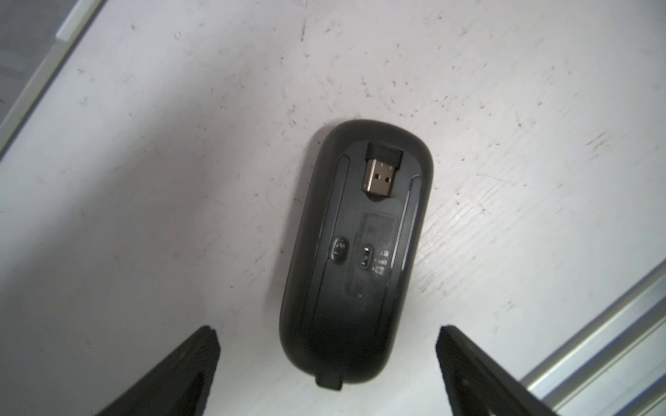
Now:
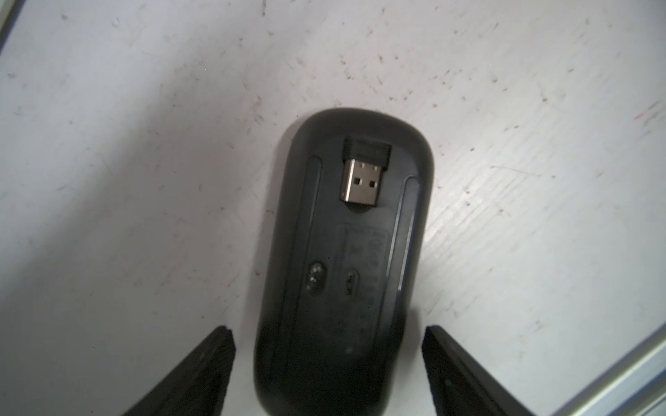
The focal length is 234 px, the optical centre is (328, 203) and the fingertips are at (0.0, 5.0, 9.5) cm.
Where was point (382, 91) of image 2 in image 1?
[394, 109]
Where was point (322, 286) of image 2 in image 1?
[344, 257]
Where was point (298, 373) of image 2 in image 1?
[321, 326]
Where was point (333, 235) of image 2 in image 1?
[355, 218]
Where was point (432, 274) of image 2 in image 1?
[427, 259]
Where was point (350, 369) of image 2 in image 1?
[362, 324]
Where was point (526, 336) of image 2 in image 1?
[500, 314]
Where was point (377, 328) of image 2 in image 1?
[385, 293]
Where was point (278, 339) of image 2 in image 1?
[307, 298]
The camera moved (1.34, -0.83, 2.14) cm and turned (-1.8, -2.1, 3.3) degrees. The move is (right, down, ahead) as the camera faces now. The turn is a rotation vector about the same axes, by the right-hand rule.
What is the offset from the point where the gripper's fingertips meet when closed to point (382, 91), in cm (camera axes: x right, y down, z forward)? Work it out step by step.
Same point in image 1: (394, 109)
Lens distortion: small
Without the rotation = (394, 109) rotated by (1.8, 2.1, -3.3) degrees = (398, 95)
Shift in x = 398 − 382 = 16 px
Pixels from centre = 398 − 328 = 70 px
Depth = (focal length × move right − pixels from centre × move ahead) ÷ shift = (234 × 1.34 − 70 × 2.14) ÷ 16 = (313.56 − 149.8) ÷ 16 = 163.76 ÷ 16 = 10.2 cm
Right of the camera ≈ 2.4 cm
Down from the camera ≈ -4.5 cm
Offset = (right, down, depth) − fingertips = (2.4, -4.5, 10.2) − (0.0, 5.0, 9.5) = (2.4, -9.5, 0.7) cm
Between the fingers? no
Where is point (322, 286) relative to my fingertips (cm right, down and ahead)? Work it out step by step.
Same point in image 1: (344, 257)
Lens distortion: small
Without the rotation = (344, 257) rotated by (1.8, 2.1, -3.3) degrees = (355, 248)
Shift in y = 248 − 286 = -38 px
Pixels from centre = 248 − 203 = 45 px
Depth = (focal length × move down − pixels from centre × move ahead) ÷ shift = (234 × (-0.83) − 45 × 2.14) ÷ (-38) = (-194.22 − 96.3) ÷ (-38) = -290.52 ÷ (-38) = 7.6 cm
Right of the camera ≈ -0.2 cm
Down from the camera ≈ 2.5 cm
Offset = (right, down, depth) − fingertips = (-0.2, 2.5, 7.6) − (0.0, 5.0, 9.5) = (-0.2, -2.5, -1.9) cm
Between the fingers? no
